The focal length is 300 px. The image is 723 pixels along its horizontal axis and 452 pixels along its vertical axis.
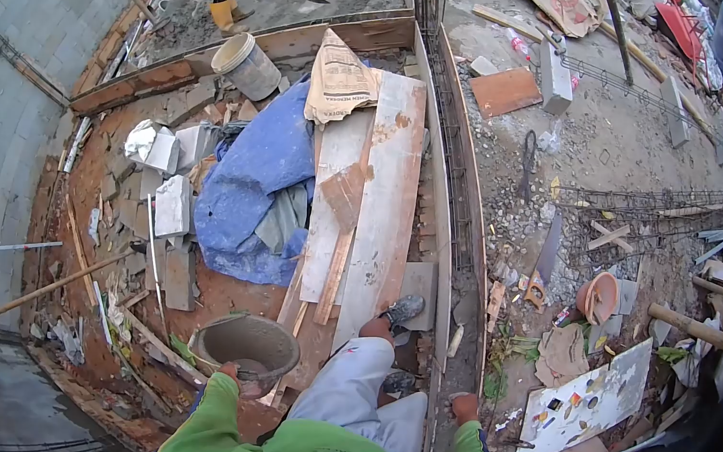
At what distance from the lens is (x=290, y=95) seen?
1.40 m

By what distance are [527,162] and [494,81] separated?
0.54 meters

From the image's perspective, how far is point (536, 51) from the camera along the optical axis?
152.3 cm

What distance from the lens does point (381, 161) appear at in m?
1.33

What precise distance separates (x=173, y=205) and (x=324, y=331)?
96.8cm

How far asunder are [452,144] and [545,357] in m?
1.21

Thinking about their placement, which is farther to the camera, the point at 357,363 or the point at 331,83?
the point at 331,83

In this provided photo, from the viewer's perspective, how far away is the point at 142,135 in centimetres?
124.5

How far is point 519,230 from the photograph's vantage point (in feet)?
4.54

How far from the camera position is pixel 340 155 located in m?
1.36

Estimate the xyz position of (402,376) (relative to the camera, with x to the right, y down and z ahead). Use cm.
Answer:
(19.8, 69.0, 120.8)

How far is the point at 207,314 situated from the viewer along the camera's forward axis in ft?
4.72

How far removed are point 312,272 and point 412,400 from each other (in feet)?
2.35

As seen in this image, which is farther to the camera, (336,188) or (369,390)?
(336,188)

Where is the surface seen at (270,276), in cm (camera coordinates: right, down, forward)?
(-45.6, 26.9, 143.8)

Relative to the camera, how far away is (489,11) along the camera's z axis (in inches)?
64.34

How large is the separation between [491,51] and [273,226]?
173.7 cm

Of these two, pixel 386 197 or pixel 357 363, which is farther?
pixel 386 197

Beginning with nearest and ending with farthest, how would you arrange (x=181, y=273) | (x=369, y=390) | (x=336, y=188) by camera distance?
(x=369, y=390) < (x=336, y=188) < (x=181, y=273)

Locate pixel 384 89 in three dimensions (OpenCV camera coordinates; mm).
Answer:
(124, -657, 1321)

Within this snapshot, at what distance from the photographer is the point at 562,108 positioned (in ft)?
4.70

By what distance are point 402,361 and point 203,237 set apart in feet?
3.64

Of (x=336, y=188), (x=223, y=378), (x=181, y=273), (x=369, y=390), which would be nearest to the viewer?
(x=223, y=378)
